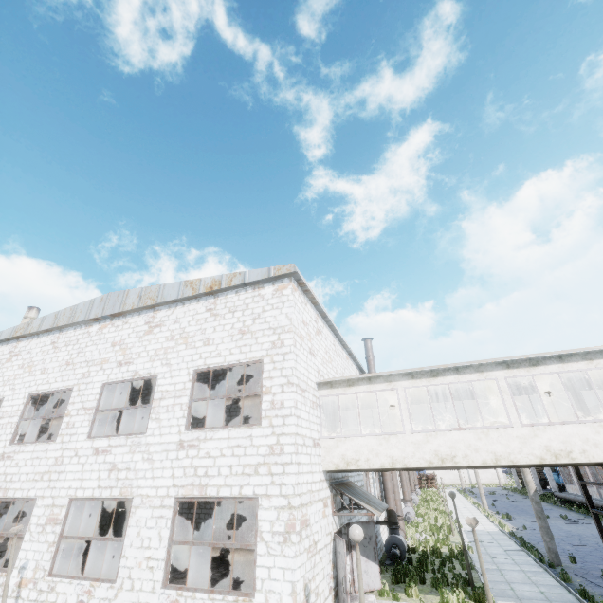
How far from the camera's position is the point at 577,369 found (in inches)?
370

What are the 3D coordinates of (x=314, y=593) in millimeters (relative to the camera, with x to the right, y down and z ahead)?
(336, 7866, 8122)

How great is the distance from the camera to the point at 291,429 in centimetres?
901

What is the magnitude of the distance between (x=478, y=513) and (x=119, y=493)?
118ft

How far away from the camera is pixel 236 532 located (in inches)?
661

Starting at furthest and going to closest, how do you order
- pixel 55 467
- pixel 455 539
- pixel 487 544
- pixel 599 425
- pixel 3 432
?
pixel 455 539 → pixel 487 544 → pixel 3 432 → pixel 55 467 → pixel 599 425

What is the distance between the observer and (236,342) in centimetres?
1111

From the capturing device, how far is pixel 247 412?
19.7 m

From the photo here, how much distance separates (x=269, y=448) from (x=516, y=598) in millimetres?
11778

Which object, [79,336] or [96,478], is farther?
[79,336]

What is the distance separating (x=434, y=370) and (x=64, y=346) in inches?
647

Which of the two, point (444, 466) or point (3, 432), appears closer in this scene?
point (444, 466)

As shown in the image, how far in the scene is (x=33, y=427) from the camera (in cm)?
1825

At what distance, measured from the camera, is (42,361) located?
14.6m

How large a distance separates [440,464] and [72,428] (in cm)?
1366

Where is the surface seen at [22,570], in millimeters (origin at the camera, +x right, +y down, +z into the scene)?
(-9205, 8875, 9993)

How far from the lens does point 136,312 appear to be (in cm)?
1380

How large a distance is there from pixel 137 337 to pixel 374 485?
17186mm

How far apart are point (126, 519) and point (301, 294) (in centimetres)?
1932

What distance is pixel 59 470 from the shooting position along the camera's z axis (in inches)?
445

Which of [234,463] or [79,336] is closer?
[234,463]

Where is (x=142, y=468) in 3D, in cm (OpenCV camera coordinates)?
(-531, 561, 1013)

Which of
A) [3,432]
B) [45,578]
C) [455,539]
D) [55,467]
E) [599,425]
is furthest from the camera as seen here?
[455,539]
